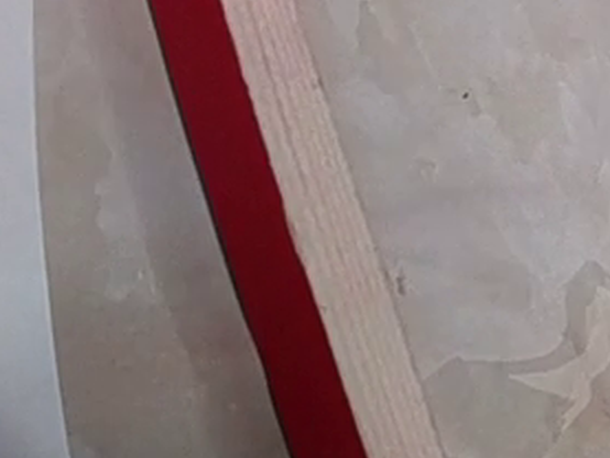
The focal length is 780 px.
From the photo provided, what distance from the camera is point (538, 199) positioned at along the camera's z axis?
189mm

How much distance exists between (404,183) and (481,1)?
0.224ft

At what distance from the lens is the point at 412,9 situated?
0.592 ft

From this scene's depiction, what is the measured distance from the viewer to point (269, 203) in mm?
125

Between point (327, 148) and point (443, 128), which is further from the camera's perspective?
point (443, 128)

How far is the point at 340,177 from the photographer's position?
13.1cm

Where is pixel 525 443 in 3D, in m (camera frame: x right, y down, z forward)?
(0.049, 0.047, 0.163)

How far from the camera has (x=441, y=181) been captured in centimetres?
17.0

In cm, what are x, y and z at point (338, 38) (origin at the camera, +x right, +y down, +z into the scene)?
(0.7, -4.1, 16.3)

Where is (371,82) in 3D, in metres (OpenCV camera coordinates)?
(0.014, -0.032, 0.165)

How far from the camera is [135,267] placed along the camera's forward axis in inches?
4.83

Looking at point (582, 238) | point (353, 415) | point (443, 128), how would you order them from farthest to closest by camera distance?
point (582, 238), point (443, 128), point (353, 415)

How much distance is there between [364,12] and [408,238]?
0.053 metres

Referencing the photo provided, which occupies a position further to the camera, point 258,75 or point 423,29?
point 423,29

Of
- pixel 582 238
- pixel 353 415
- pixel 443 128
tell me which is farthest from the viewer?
pixel 582 238

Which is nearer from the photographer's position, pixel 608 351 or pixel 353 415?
pixel 353 415

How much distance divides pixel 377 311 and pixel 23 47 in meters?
0.074

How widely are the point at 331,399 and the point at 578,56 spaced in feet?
0.489

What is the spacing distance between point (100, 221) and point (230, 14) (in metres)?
0.040

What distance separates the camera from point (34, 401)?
10.7 centimetres

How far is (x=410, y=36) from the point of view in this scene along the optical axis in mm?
178

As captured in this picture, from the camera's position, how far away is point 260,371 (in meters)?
0.131

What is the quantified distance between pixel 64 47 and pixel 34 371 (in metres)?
0.054
